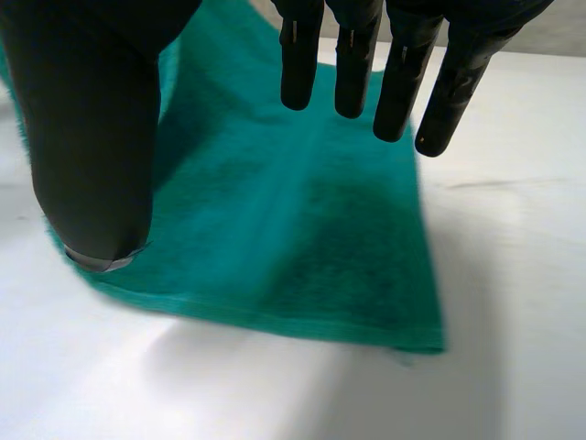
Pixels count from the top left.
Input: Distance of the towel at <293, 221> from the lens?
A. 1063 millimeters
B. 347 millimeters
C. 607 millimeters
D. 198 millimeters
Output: D
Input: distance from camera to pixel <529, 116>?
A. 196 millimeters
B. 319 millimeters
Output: B
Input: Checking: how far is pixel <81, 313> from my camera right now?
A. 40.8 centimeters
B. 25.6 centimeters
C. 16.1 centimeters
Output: C
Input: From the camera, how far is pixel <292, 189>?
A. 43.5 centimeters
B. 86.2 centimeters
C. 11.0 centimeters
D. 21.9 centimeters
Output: D
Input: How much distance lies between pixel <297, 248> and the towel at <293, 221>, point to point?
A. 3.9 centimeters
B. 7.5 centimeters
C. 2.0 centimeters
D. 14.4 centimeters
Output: C
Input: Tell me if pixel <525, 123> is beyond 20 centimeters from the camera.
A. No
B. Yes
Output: B
